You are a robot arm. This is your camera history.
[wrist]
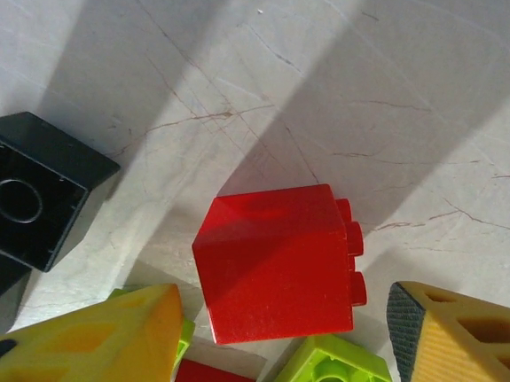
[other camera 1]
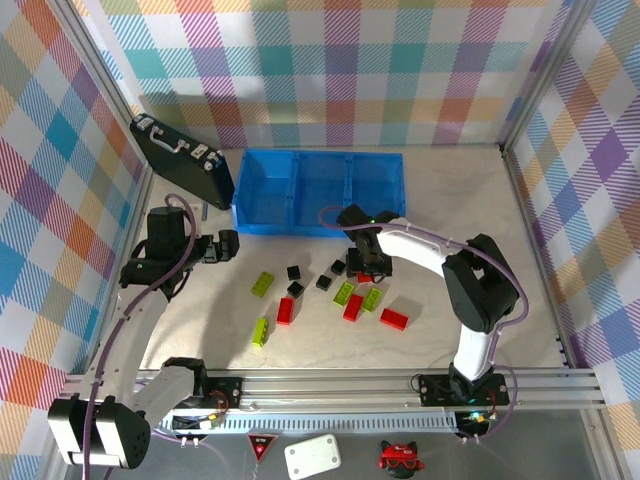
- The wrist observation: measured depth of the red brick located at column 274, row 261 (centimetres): 8.5
